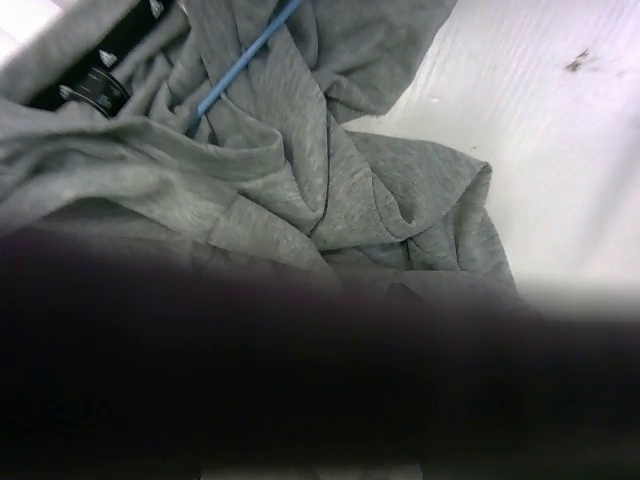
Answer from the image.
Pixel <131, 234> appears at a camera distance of 0.171 meters.
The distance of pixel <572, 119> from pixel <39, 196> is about 0.235 meters.
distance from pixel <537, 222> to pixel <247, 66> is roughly 0.159 meters
